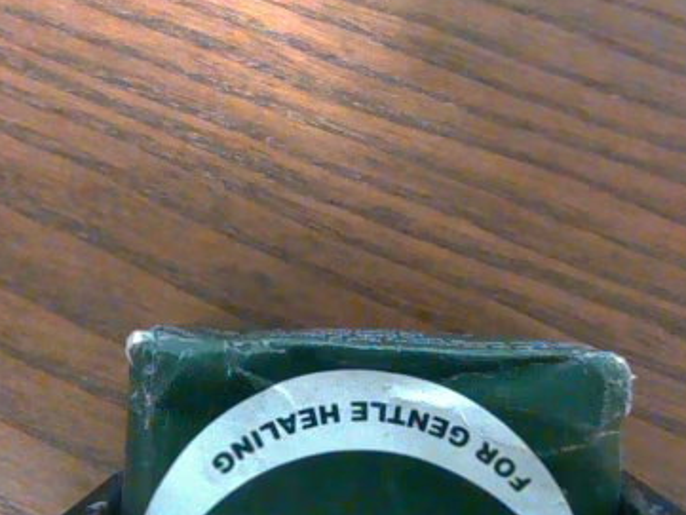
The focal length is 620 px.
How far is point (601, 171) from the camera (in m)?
0.10
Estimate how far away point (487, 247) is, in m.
0.10
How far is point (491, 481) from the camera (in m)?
0.07
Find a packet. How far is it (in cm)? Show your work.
Position in the image: (373, 477)
Edges: (125, 482), (621, 490)
Size in the image = sqrt((621 - 125)**2 + (490 - 482)**2) = 496 px
Actual size ~ 6.2 cm
Depth = focal length * actual size / size in the image = 620 * 6.2 / 496 = 7.8 cm
